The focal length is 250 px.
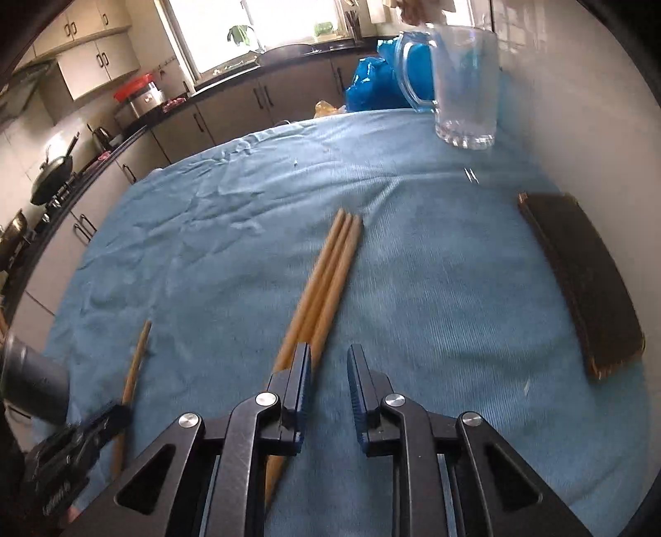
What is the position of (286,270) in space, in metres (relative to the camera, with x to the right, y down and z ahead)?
(-0.027, -0.010, 0.175)

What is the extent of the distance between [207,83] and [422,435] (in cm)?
205.9

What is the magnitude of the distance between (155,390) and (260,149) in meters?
0.316

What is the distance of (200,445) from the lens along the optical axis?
6.0cm

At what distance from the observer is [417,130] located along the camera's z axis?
0.872 ft

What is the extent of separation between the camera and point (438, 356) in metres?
0.121

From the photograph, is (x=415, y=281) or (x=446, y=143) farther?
(x=446, y=143)

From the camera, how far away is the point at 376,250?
0.169 meters

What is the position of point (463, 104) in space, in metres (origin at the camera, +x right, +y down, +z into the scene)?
(0.154, -0.202, 0.197)

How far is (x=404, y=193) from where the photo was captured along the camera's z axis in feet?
0.644

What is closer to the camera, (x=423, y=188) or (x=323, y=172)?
(x=423, y=188)

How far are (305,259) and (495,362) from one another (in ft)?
0.458

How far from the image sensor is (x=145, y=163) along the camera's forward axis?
1.049 m

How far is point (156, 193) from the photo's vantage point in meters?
0.330

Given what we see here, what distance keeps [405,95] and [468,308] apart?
0.271 metres

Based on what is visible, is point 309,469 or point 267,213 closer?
point 309,469

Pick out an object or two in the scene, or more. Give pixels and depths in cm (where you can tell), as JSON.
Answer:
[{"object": "clear glass mug", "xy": [462, 82]}, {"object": "blue cloth", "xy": [231, 231], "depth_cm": 21.4}, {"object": "dark flat block", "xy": [578, 281]}]

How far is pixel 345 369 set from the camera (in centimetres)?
12.9
